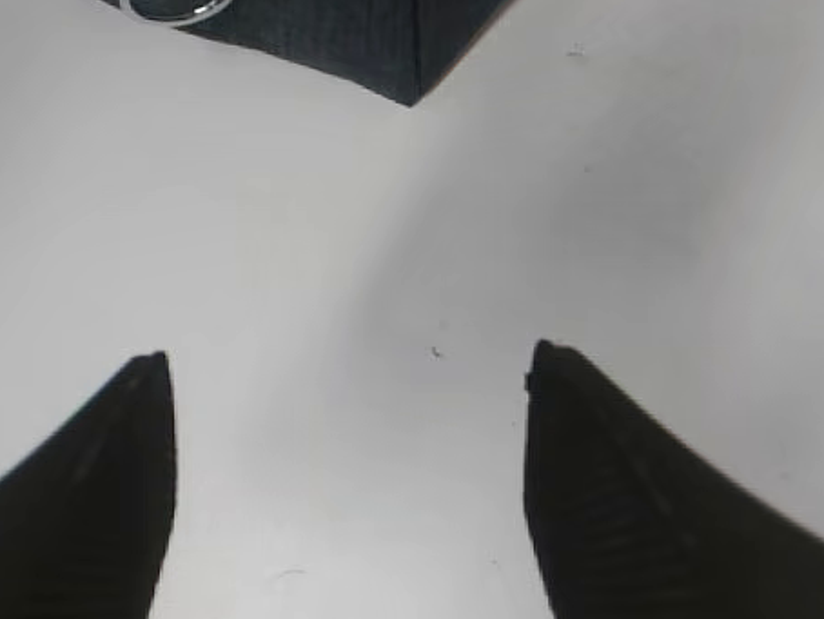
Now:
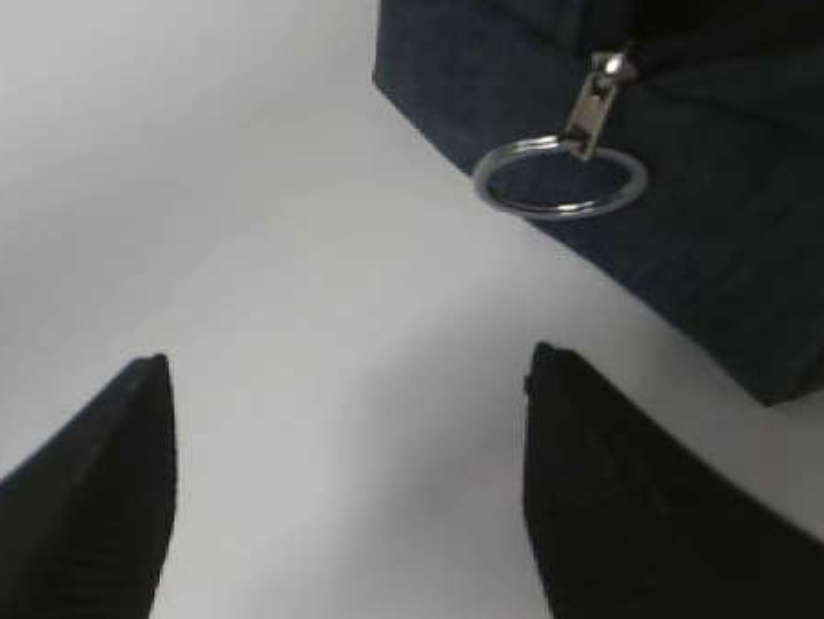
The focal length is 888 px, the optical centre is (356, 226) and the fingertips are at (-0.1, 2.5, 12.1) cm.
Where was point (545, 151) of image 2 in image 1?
out of view
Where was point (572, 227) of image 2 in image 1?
[220, 25]
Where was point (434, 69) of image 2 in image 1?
out of view
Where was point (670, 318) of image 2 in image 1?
[317, 66]
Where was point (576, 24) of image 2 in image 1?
out of view
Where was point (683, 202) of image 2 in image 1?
out of view
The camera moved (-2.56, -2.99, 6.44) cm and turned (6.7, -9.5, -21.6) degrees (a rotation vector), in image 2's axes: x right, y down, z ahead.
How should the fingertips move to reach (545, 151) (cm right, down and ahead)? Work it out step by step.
In image 1: out of view, so can't triangulate
Depth ≈ 16.1 cm
Right of the camera = (x − centre x) × depth ÷ focal length = (545 − 356) × 16.1 ÷ 888 = 3.4 cm
Down from the camera = (y − centre y) × depth ÷ focal length = (151 − 226) × 16.1 ÷ 888 = -1.4 cm
From the fingertips = (right, down, depth) − fingertips = (3.4, -1.4, 16.1) − (-0.1, 2.5, 12.1) = (3.5, -3.9, 4.0) cm
Is that point where the fingertips would close? no
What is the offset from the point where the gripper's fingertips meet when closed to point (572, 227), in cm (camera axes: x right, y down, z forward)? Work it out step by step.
In image 1: (220, 25)
Lens distortion: small
Without the rotation = (220, 25) rotated by (-6.7, 9.5, 21.6) degrees = (428, 123)
Disparity in x = 428 − 572 = -144 px
Pixels from centre = 428 − 356 = 72 px
Depth = (focal length × move right − pixels from centre × move ahead) ÷ disparity = (888 × (-2.56) − 72 × 6.44) ÷ (-144) = (-2273.28 − 463.68) ÷ (-144) = -2736.96 ÷ (-144) = 19.0 cm
Right of the camera = (x − centre x) × depth ÷ focal length = (572 − 356) × 19.0 ÷ 888 = 4.6 cm
Down from the camera = (y − centre y) × depth ÷ focal length = (227 − 226) × 19.0 ÷ 888 = 0.0 cm
From the fingertips = (right, down, depth) − fingertips = (4.6, 0.0, 19.0) − (-0.1, 2.5, 12.1) = (4.7, -2.5, 6.9) cm
Is that point where the fingertips would close? no
